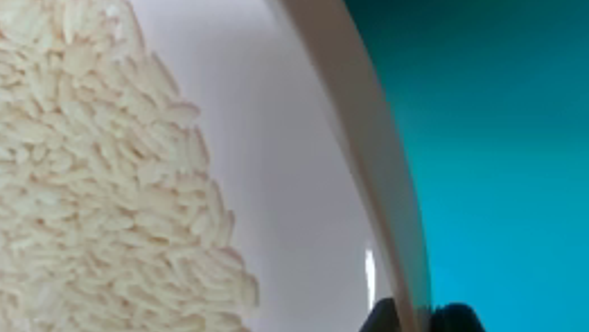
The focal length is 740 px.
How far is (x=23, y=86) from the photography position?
0.445 ft

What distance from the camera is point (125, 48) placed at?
4.97 inches

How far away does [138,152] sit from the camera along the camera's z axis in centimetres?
13.5

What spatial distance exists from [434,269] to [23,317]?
0.124m

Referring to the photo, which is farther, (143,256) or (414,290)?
(143,256)

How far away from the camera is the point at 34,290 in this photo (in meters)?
0.157

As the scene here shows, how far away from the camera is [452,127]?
21.1 cm

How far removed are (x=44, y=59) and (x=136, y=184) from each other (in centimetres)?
2.6

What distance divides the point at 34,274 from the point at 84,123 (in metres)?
0.036

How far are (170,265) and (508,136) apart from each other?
0.353ft

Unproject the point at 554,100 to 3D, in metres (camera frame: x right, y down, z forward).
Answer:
(0.072, -0.018, 0.195)

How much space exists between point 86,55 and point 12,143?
0.080 ft

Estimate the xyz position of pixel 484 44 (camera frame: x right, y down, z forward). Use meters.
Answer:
(0.052, -0.033, 0.195)

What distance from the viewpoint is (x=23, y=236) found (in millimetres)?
151

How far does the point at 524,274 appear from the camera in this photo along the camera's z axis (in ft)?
0.745

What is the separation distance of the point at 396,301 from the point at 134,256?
69 millimetres

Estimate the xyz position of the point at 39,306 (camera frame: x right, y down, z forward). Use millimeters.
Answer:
(-49, 27, 159)

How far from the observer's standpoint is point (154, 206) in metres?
0.140

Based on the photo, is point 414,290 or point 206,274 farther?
point 206,274

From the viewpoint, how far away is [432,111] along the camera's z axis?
21.1 centimetres
